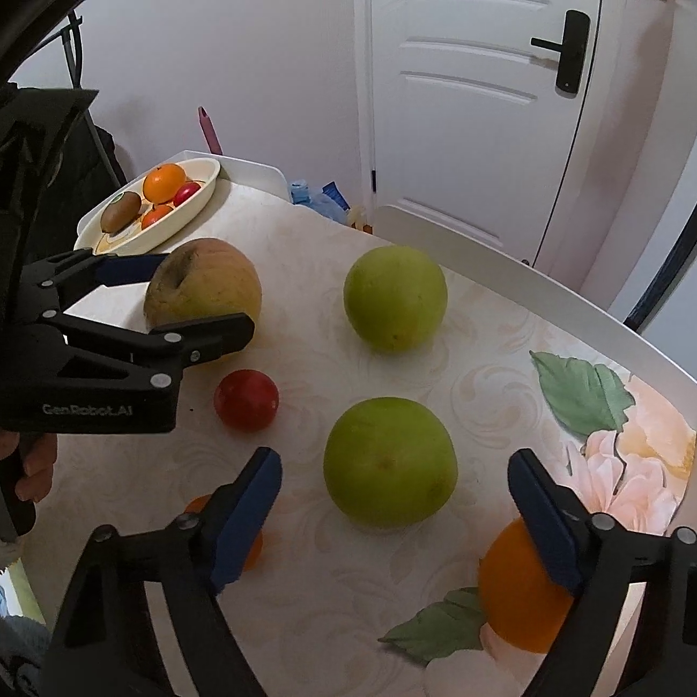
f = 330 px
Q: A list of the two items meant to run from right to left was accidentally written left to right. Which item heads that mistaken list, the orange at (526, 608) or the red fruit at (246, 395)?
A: the red fruit
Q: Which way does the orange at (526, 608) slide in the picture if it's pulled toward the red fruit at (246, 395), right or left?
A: left
